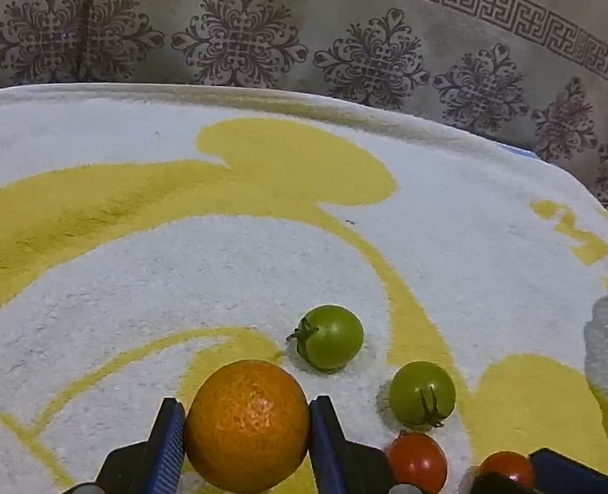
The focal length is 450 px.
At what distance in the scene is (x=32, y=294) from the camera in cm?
17.8

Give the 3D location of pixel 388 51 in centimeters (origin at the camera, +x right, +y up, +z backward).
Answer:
(9.7, 21.7, -46.7)

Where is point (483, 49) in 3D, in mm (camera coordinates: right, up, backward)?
(223, 242, -487)

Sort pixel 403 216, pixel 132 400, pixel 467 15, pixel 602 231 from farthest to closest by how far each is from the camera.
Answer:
pixel 467 15 → pixel 602 231 → pixel 403 216 → pixel 132 400

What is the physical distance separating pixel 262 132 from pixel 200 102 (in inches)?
2.75

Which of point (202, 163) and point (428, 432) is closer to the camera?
point (428, 432)

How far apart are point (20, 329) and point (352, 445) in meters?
0.148

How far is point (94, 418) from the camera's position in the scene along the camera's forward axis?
5.82 inches

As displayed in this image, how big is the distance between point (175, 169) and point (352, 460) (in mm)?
233

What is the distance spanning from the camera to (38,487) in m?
0.119

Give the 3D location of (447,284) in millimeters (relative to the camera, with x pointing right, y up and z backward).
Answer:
(88, -21, -267)

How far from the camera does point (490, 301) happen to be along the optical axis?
0.870ft

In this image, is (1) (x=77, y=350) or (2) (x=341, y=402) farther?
(2) (x=341, y=402)

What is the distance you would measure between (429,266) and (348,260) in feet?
0.183

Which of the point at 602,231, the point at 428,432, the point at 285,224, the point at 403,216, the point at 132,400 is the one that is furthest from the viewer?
the point at 602,231

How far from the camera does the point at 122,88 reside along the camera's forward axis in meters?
0.358

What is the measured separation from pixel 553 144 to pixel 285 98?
435 mm

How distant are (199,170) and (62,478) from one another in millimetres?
209

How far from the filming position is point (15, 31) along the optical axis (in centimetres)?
35.0

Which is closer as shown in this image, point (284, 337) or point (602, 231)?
point (284, 337)

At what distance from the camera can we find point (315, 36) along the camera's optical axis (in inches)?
17.47

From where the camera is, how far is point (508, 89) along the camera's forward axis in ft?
1.725

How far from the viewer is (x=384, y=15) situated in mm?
436
